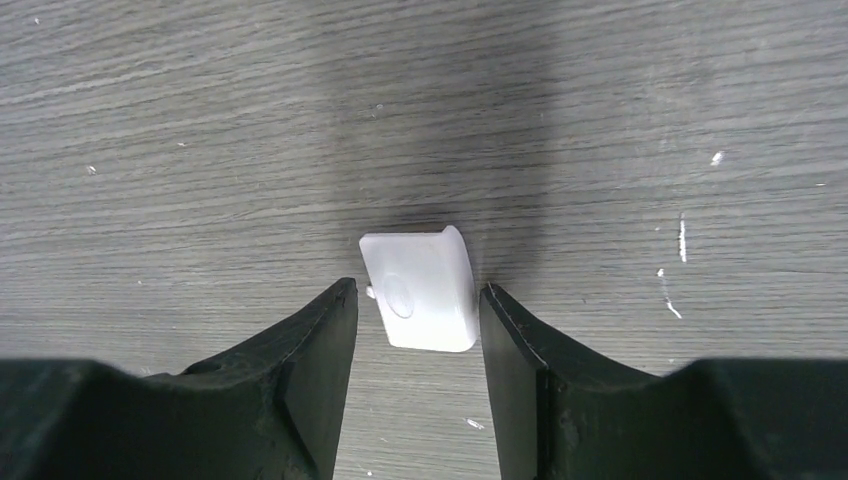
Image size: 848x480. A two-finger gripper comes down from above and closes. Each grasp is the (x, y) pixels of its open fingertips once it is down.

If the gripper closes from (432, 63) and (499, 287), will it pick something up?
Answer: No

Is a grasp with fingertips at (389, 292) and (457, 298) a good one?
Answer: No

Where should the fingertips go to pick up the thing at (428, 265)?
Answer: [[413, 357], [437, 195]]

